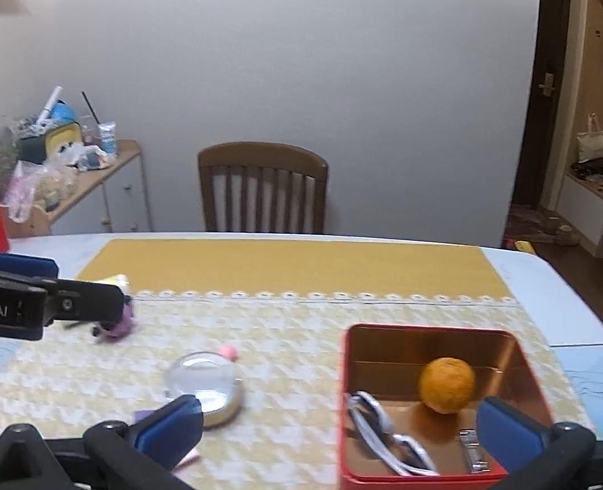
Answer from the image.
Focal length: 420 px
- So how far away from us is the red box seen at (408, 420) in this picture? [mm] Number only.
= 370
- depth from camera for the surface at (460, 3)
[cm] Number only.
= 112.1
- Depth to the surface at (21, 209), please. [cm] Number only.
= 73.9
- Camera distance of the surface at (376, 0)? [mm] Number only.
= 1138
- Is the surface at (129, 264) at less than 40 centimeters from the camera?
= no
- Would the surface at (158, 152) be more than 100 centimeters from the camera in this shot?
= yes
